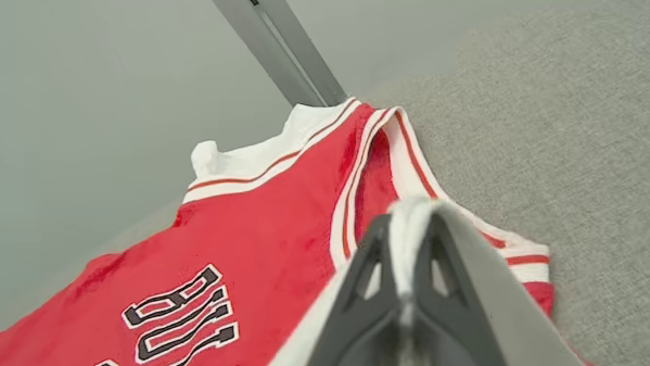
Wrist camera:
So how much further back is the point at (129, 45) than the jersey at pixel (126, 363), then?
Just about 406 millimeters.
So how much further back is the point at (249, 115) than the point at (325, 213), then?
Just about 459 millimeters.
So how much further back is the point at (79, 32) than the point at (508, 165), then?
Just about 442 millimeters.
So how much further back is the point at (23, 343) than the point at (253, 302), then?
Just about 123 millimeters.
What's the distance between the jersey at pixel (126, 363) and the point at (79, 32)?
Estimated: 528 millimeters.
